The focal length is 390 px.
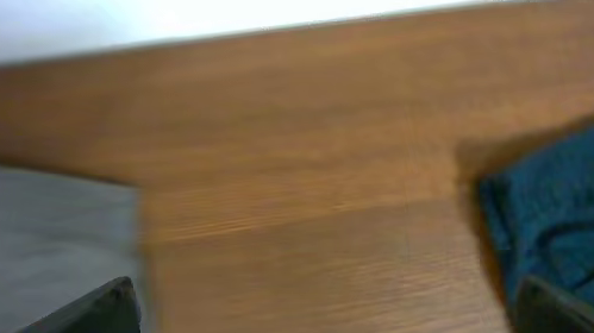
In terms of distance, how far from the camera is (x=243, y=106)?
29.2cm

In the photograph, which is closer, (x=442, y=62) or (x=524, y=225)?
(x=524, y=225)

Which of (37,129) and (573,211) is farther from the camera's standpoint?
(37,129)

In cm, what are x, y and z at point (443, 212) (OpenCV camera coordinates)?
(10.7, 3.3, 27.5)

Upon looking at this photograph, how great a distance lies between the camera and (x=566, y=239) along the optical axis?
26.6 centimetres

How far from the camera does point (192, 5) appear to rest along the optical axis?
0.26m

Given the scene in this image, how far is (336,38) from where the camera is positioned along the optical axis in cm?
29.9

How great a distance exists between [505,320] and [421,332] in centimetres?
6.0

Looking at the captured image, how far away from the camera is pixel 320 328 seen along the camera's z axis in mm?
265

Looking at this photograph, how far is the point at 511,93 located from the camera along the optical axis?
0.942ft

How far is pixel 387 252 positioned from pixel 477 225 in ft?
0.23

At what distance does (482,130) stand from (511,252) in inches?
3.64

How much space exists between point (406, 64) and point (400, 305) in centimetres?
17.9

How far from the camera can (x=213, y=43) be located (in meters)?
0.30

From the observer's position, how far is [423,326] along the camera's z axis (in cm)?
26.3

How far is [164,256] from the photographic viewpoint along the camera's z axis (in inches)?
10.90

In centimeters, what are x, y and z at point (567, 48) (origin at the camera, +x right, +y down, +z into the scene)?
(21.9, -9.6, 29.2)

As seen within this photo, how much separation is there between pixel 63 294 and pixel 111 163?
0.296 feet

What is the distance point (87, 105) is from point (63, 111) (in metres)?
0.02

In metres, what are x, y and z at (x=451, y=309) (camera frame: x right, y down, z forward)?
(0.109, 0.101, 0.264)
